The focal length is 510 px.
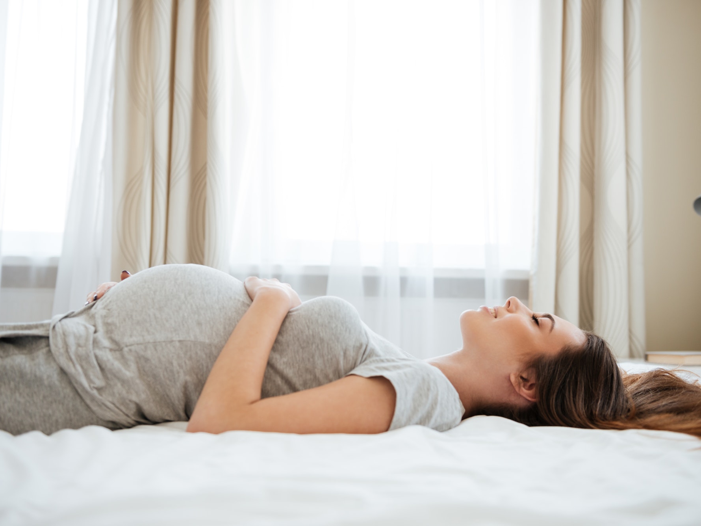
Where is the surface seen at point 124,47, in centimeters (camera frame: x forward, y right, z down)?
(226, -99, -94)

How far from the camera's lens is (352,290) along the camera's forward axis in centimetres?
223

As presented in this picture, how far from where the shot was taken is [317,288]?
2.31 meters

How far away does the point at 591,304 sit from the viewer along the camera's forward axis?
235 cm

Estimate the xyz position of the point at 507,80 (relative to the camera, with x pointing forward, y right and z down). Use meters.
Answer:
(2.37, 0.72, -0.84)

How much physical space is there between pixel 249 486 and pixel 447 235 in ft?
6.27

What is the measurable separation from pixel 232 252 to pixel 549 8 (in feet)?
5.85

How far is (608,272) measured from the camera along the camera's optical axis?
2.21m

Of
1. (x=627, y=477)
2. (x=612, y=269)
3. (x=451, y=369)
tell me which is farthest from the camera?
(x=612, y=269)

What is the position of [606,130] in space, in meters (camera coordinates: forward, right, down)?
(2.26, 1.13, -0.58)

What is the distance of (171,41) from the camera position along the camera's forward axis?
230cm

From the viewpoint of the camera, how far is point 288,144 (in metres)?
2.33

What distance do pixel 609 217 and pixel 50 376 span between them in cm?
217

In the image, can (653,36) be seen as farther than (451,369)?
Yes

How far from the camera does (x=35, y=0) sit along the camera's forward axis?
89.8 inches

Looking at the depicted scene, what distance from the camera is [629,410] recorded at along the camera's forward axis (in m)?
1.01

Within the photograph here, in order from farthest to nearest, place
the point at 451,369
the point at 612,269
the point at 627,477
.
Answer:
the point at 612,269, the point at 451,369, the point at 627,477

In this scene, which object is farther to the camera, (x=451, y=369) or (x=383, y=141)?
(x=383, y=141)

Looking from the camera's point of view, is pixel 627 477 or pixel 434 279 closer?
pixel 627 477

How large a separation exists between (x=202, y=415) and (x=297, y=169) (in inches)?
65.9

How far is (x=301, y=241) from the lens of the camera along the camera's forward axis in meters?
2.31

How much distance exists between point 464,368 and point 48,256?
1.99 m

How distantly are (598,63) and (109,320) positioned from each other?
2.34m
